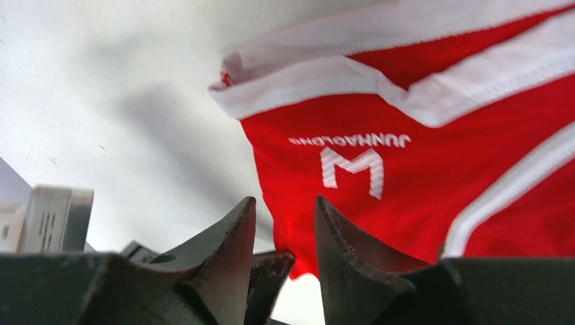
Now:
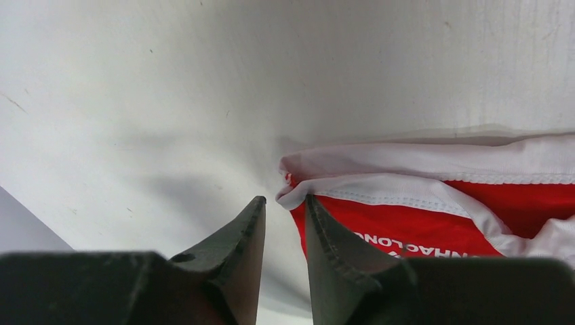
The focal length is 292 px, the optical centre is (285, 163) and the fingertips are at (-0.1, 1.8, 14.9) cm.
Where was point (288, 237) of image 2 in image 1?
[238, 146]
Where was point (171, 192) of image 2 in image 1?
[137, 115]
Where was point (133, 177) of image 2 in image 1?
[102, 104]
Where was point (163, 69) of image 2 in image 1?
out of view
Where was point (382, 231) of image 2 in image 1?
[312, 129]
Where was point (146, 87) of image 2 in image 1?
out of view
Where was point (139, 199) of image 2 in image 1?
[109, 131]
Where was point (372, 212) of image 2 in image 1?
[299, 110]
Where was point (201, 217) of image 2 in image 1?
[164, 140]
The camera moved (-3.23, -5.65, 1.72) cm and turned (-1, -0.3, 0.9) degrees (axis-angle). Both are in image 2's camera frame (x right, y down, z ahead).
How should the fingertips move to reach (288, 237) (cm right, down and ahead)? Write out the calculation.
Match in image 1: (238, 146)
Lens distortion: small
With the camera's turn undone = (238, 146) rotated by (1, 0.3, -0.9) degrees = (239, 142)
Shift in y = 142 - 237 = -95 px
Pixels from centre = 142 - 163 = -21 px
Depth = (focal length × move down - pixels from centre × move ahead) / shift = (292 × (-5.65) - (-21) × 1.72) / (-95) = (-1649.8 - (-36.12)) / (-95) = -1613.68 / (-95) = 17.0 cm
Right of the camera = (x - centre x) × depth / focal length = (288 - 285) × 17.0 / 292 = 0.2 cm
Down from the camera = (y - centre y) × depth / focal length = (237 - 163) × 17.0 / 292 = 4.3 cm
From the fingertips = (right, down, depth) - fingertips = (0.2, 4.3, 17.0) - (-0.1, 1.8, 14.9) = (0.3, 2.5, 2.1) cm
Would closing now pinch that exact spot? no
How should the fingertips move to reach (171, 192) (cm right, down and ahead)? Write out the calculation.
Match in image 1: (137, 115)
Lens distortion: small
With the camera's turn undone = (137, 115) rotated by (1, 0.3, -0.9) degrees = (138, 112)
Shift in y = 112 - 192 = -80 px
Pixels from centre = 112 - 163 = -51 px
Depth = (focal length × move down - pixels from centre × move ahead) / shift = (292 × (-5.65) - (-51) × 1.72) / (-80) = (-1649.8 - (-87.72)) / (-80) = -1562.08 / (-80) = 19.5 cm
Right of the camera = (x - centre x) × depth / focal length = (171 - 285) × 19.5 / 292 = -7.6 cm
Down from the camera = (y - centre y) × depth / focal length = (192 - 163) × 19.5 / 292 = 1.9 cm
From the fingertips = (right, down, depth) - fingertips = (-7.6, 1.9, 19.5) - (-0.1, 1.8, 14.9) = (-7.5, 0.1, 4.6) cm
Would closing now pinch that exact spot? no
